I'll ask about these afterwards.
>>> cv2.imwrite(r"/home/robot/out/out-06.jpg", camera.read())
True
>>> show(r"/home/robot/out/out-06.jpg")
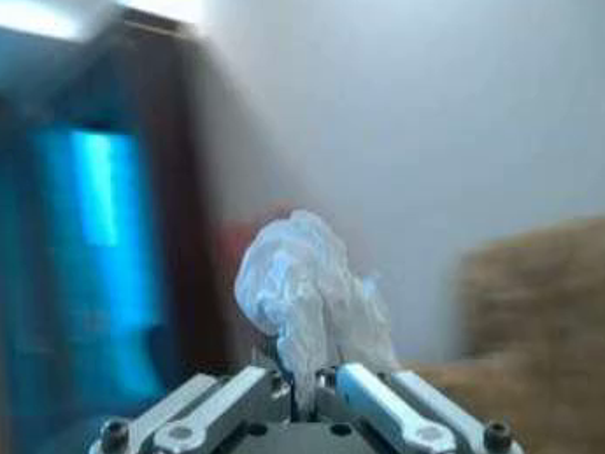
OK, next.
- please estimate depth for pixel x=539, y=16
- It's roughly 195 centimetres from the lens.
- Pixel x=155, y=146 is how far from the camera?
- Its depth is about 258 centimetres.
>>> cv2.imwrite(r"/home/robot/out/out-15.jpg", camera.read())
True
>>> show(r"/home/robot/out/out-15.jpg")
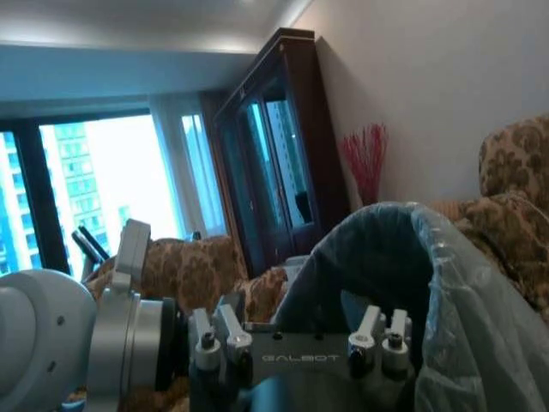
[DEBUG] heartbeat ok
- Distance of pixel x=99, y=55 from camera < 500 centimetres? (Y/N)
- Y
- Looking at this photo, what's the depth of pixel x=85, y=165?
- That's 344 centimetres.
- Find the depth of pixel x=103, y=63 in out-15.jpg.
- About 249 centimetres from the camera.
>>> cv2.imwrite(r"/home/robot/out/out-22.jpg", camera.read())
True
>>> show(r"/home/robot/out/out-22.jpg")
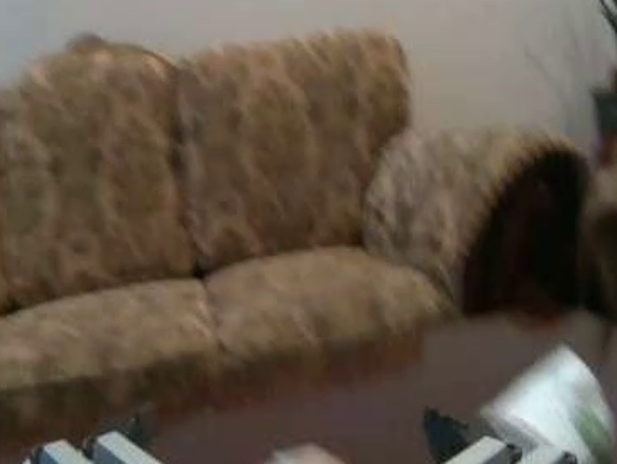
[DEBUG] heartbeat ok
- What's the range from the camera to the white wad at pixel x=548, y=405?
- Roughly 49 centimetres.
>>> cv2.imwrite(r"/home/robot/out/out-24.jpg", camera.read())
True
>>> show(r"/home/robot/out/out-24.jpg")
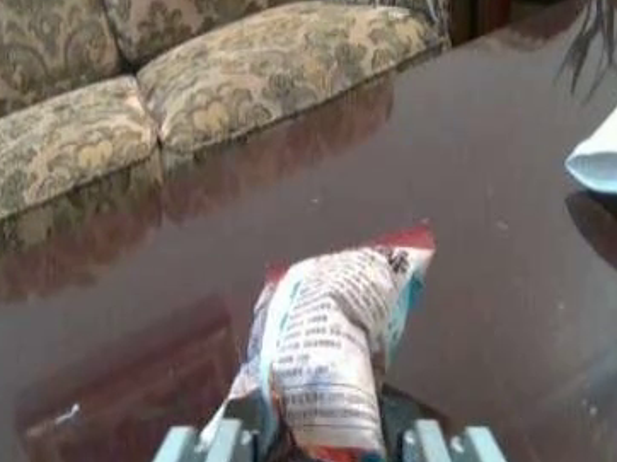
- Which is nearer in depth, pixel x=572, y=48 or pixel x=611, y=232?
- Pretty sure it's pixel x=611, y=232.
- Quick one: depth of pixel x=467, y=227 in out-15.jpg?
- Its depth is about 124 centimetres.
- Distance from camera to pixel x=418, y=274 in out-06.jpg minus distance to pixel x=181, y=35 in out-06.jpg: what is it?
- Around -62 centimetres, I think.
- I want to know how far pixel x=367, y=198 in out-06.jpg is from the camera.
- Pixel x=367, y=198 in out-06.jpg sits about 235 centimetres away.
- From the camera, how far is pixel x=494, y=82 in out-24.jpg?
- 50 centimetres or so.
